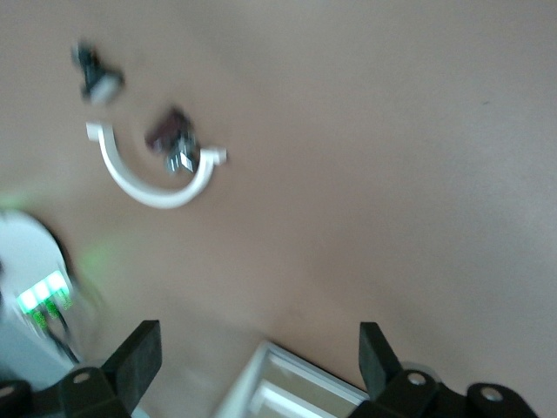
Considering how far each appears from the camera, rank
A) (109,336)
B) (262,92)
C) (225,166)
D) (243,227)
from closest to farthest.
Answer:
(262,92) → (225,166) → (243,227) → (109,336)

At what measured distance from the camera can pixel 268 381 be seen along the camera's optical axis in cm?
50.0

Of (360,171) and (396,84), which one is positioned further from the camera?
(360,171)

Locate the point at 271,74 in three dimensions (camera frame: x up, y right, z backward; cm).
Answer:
(16.0, -1.1, -39.0)

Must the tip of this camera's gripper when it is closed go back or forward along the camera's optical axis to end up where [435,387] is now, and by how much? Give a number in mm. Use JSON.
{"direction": "back", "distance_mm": 63}

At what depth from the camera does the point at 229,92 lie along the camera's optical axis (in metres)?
0.411

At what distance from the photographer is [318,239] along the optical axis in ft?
1.532

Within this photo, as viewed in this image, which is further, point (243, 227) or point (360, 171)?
point (243, 227)

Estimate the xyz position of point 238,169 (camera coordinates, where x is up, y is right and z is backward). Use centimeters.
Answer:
(5.8, -5.6, -45.1)

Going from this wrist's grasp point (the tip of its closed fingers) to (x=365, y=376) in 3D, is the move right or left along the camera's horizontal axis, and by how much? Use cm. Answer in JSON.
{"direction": "right", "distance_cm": 4.4}

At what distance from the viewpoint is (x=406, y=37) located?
343 millimetres

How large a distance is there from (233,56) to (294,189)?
0.579ft

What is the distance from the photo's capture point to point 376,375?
0.407ft

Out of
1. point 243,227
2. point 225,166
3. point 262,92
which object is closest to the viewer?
point 262,92

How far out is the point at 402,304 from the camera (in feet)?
1.573

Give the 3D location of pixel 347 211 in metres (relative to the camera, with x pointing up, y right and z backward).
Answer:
(0.002, 0.086, -0.439)

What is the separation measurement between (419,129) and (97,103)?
1.368ft

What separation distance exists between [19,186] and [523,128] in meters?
0.723

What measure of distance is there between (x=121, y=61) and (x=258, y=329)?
0.446 meters

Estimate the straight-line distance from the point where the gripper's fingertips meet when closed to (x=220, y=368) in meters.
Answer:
0.533

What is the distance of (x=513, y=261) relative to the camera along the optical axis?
0.415m

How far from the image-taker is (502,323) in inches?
17.92

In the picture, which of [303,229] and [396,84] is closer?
[396,84]

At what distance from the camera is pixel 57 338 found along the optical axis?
705 millimetres

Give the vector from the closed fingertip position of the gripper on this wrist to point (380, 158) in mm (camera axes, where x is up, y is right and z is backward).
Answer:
(127, 129, -236)

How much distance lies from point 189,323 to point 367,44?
0.516 m

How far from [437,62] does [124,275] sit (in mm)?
564
